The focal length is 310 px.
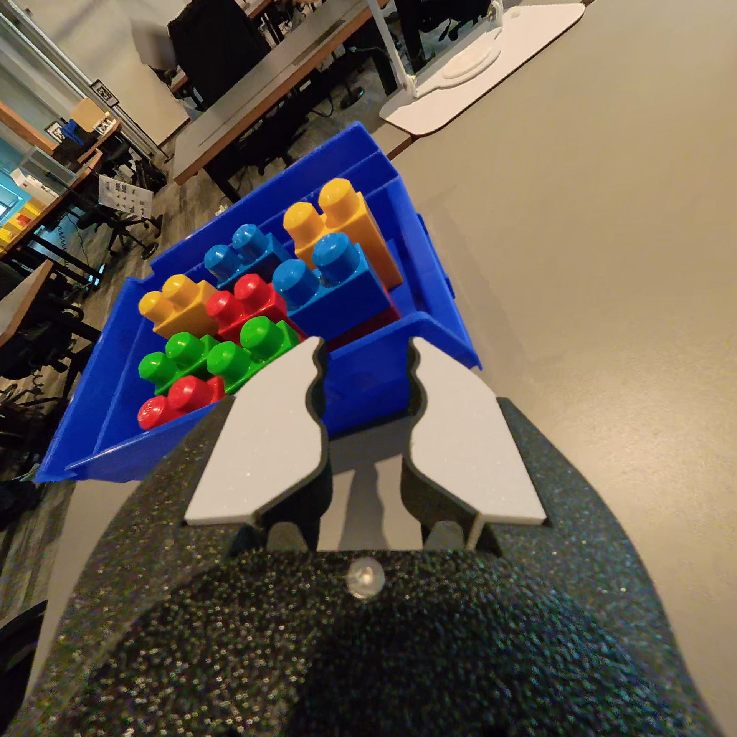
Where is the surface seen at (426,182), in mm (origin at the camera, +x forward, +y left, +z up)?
(340, -64, 204)

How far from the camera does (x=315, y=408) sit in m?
0.10

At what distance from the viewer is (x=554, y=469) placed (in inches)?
2.89

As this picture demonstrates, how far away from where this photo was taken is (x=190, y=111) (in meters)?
3.05

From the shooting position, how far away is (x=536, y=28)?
37.7cm

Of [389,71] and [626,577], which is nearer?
[626,577]

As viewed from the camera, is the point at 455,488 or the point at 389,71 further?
the point at 389,71

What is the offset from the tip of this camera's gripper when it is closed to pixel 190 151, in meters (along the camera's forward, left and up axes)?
(1.305, 0.834, 1.008)

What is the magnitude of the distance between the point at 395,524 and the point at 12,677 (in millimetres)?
1603

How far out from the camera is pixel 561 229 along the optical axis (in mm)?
234

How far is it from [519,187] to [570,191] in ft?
0.14

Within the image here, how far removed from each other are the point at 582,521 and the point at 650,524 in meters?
0.12

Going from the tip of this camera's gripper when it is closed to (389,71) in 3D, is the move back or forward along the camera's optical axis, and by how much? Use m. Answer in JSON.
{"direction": "forward", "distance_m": 1.445}

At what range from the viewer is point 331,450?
0.24m

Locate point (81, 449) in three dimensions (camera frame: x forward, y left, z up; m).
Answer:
(0.232, 0.215, -0.061)

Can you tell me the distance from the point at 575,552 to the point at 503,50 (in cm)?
56.1

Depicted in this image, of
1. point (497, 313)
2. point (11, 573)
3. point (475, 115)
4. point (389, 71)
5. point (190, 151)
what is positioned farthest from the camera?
point (11, 573)

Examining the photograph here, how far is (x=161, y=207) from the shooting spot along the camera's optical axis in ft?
13.60

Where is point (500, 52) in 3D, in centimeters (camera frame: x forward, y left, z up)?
(39.0, -16.6, 39.8)

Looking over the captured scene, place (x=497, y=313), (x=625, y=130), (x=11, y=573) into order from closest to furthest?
(x=497, y=313) < (x=625, y=130) < (x=11, y=573)

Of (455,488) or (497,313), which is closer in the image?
(455,488)

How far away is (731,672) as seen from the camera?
113mm

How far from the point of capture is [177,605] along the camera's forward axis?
0.152 ft

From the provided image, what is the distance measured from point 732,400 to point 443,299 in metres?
0.14

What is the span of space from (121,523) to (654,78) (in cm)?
44.7

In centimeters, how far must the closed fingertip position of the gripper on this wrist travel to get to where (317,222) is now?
13.4

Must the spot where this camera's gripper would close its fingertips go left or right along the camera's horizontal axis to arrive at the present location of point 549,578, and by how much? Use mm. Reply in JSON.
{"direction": "right", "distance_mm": 32}
